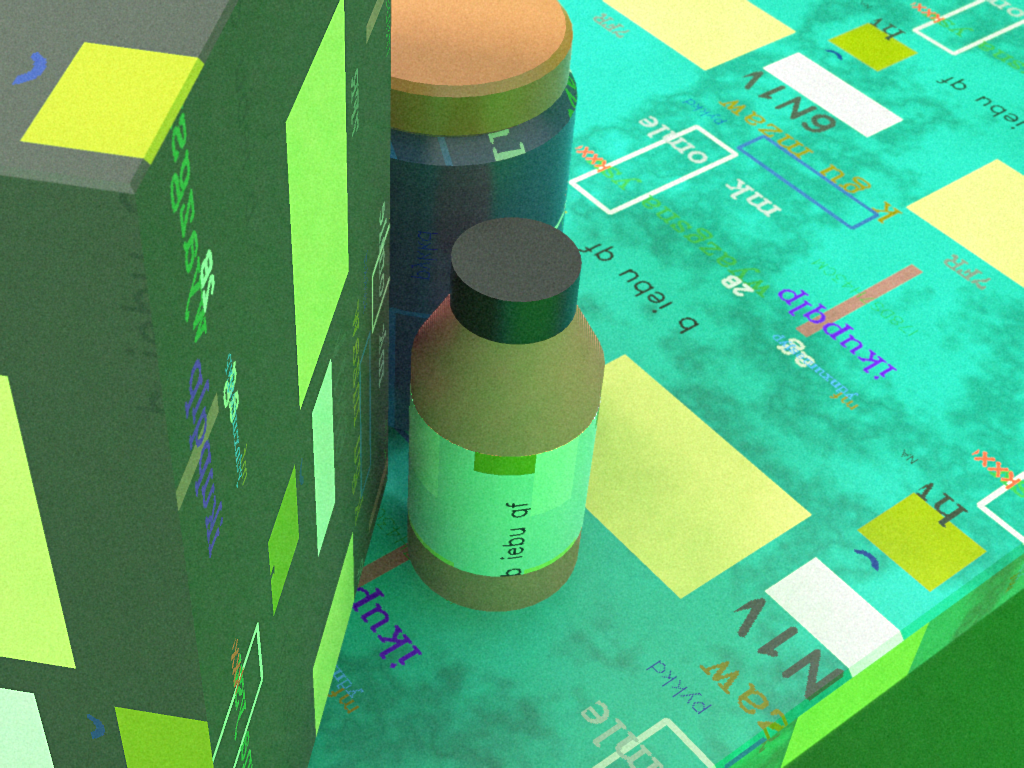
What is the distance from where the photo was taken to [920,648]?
42.5cm

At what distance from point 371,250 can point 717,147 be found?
24.5 cm

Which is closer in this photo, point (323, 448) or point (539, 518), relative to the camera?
point (323, 448)

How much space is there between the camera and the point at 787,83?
0.60m

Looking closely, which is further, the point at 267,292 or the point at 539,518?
the point at 539,518

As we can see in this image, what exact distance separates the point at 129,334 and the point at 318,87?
3.46 inches

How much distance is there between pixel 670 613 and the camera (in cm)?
40.9

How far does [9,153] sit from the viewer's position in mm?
181

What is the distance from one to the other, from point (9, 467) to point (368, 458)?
0.587 feet

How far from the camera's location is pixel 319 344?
304 millimetres

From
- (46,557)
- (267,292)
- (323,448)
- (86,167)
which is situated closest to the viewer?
(86,167)

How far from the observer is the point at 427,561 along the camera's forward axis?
0.40 meters

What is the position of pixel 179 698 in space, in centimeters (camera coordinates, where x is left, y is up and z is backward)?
(5.4, -5.1, -25.1)

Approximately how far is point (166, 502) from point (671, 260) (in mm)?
320

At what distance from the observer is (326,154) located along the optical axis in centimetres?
28.4

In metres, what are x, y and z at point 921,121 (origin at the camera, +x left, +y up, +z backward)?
(-0.155, 0.100, -0.583)

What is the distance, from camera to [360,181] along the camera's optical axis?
1.058 feet

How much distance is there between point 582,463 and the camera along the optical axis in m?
0.38

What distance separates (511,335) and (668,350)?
143 millimetres

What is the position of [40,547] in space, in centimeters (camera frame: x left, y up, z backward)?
(7.0, -2.4, -22.8)

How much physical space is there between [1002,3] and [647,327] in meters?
0.27

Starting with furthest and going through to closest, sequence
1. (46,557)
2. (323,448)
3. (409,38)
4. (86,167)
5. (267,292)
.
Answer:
(409,38)
(323,448)
(267,292)
(46,557)
(86,167)
